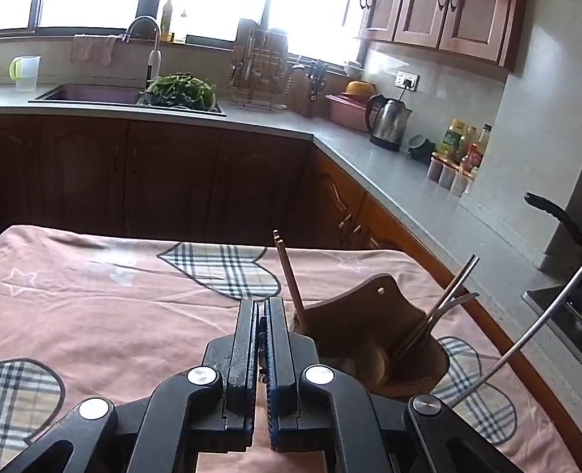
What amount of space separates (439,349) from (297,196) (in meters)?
1.19

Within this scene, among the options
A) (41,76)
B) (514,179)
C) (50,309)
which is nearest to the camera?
(50,309)

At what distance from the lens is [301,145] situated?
4.488 feet

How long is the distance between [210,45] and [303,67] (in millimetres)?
524

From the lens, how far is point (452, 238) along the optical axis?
2.518ft

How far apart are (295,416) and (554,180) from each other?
3.165 ft

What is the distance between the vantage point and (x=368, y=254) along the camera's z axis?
71.1cm

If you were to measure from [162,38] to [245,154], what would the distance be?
30.93 inches

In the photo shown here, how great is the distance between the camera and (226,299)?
1.608ft

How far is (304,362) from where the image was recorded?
0.09m

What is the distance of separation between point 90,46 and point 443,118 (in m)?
1.70

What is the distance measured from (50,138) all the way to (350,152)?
1130 millimetres

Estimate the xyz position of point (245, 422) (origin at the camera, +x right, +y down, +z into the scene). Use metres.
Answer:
(-0.010, 0.043, 0.073)

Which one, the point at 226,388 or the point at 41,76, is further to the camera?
the point at 41,76

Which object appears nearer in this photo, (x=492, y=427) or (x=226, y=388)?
(x=226, y=388)

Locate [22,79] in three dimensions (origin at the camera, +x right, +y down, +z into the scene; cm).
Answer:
(-119.0, -69.9, 110.7)

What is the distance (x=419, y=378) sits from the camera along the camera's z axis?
1.003ft

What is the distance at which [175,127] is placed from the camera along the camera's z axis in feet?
3.88

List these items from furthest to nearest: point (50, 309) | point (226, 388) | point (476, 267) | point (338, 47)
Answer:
1. point (338, 47)
2. point (476, 267)
3. point (50, 309)
4. point (226, 388)

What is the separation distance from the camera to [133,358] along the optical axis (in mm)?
356

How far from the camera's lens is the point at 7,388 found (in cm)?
25.0

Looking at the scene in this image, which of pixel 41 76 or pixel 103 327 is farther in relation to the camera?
pixel 41 76

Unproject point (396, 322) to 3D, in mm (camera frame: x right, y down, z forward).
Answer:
(104, 85, 327)
